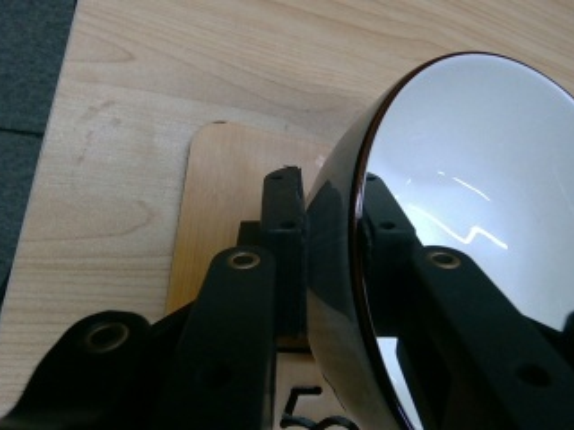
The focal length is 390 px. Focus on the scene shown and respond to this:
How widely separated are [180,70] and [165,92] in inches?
0.47

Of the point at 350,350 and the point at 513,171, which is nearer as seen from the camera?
the point at 350,350

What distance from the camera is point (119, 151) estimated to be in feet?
0.482

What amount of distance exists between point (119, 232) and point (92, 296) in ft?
0.078

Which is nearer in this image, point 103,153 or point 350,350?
point 350,350

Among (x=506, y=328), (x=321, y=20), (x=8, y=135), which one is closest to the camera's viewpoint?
(x=506, y=328)

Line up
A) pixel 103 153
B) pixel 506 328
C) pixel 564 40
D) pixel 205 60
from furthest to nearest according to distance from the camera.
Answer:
pixel 564 40
pixel 205 60
pixel 103 153
pixel 506 328

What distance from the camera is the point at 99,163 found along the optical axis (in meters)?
0.144

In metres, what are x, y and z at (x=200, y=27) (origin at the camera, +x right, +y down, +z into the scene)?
(-0.038, -0.082, 0.169)

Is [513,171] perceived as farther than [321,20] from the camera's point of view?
No

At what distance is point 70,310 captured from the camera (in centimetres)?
13.1

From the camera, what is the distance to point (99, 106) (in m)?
0.148

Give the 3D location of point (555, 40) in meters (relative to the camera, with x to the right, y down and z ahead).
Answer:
(0.187, -0.122, 0.265)

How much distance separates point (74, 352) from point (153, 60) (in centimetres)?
13.2

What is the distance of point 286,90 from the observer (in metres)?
0.178

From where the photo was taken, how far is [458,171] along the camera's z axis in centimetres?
17.1

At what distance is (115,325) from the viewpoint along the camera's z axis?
2.52 inches

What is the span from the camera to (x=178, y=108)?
158 mm

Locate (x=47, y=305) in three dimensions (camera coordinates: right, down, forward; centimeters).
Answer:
(-7.9, 3.0, 12.9)

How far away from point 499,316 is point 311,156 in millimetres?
123

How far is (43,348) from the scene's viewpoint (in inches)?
4.99

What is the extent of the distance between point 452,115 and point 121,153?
0.131m

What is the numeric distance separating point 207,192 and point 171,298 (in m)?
0.042
